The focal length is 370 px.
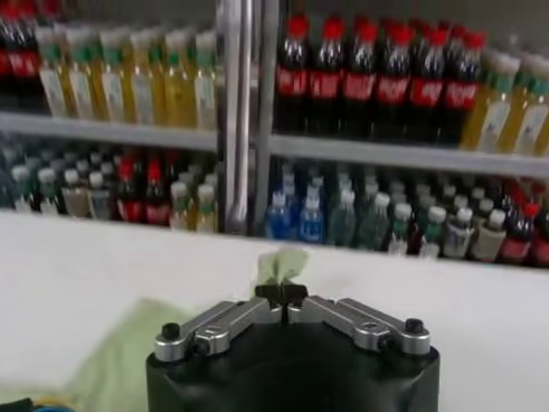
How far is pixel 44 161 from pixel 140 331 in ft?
3.26

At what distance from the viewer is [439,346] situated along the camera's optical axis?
24.5 cm

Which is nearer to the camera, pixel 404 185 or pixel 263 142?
pixel 263 142

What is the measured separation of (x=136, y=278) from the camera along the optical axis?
0.28 meters

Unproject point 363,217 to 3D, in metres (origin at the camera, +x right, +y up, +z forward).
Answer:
(0.216, -0.029, 0.900)

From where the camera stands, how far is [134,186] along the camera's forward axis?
3.067ft

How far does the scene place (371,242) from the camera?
2.988 feet

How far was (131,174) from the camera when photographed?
36.62 inches

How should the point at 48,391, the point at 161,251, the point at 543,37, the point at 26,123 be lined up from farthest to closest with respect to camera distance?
1. the point at 543,37
2. the point at 26,123
3. the point at 161,251
4. the point at 48,391

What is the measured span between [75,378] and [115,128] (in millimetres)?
744

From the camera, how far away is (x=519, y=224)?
33.73 inches

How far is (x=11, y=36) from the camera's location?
81.1 cm

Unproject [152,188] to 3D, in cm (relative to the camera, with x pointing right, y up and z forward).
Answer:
(-30.5, 4.3, 92.3)

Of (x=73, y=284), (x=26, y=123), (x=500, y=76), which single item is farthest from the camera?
(x=26, y=123)

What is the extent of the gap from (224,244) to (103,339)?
0.13 metres

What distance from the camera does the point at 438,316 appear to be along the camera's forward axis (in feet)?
0.89

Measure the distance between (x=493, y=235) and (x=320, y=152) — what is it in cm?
45.0

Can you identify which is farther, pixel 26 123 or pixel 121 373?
pixel 26 123

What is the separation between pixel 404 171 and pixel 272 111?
1.560 feet

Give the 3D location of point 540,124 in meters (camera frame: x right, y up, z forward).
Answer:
(0.554, 0.169, 0.772)

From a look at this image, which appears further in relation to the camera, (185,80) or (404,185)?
(404,185)

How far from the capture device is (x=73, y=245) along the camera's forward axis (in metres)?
0.32

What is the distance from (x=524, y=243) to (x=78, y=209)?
1089 millimetres
